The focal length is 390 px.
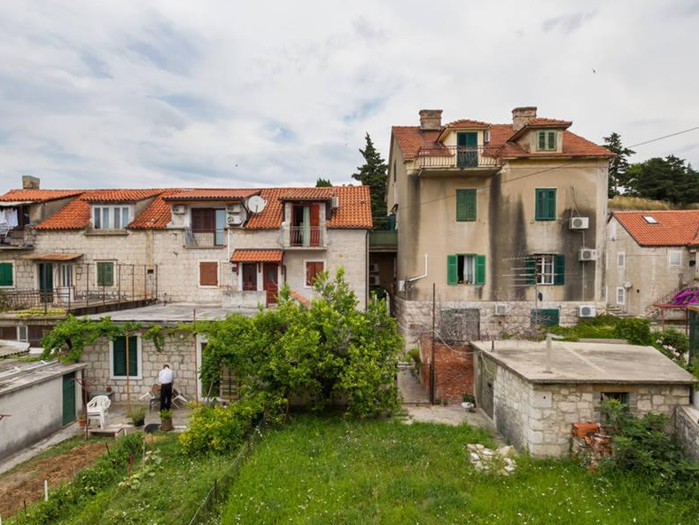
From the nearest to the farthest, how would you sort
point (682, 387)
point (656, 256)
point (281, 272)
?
1. point (682, 387)
2. point (281, 272)
3. point (656, 256)

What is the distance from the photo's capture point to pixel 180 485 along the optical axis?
26.8ft

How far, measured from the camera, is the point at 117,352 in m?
13.5

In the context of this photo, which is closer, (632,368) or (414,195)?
(632,368)

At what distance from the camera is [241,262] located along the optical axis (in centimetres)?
1997

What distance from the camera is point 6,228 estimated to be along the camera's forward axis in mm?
20313

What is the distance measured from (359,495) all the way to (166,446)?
5.72 m

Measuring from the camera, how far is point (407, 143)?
22.6 meters

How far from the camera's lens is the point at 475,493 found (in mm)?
7948

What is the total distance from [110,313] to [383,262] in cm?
1733

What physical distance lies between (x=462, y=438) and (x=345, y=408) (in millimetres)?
3825

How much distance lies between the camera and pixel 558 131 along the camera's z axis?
20775 millimetres

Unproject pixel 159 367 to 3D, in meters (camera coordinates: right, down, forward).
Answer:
(-6.72, 3.72, 13.50)

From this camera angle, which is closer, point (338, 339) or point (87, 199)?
point (338, 339)

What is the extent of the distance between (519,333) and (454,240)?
5608 mm

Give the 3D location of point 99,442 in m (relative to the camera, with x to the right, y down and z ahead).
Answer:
(-7.13, 5.12, 10.74)

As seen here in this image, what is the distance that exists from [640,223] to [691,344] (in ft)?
64.3

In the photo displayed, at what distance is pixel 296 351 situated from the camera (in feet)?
35.6

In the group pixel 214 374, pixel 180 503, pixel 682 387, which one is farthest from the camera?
pixel 214 374

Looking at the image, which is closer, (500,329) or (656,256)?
(500,329)

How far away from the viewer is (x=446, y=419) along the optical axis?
1217 centimetres

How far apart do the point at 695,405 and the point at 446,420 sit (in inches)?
230

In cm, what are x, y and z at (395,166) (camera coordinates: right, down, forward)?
(283, -601, 2506)
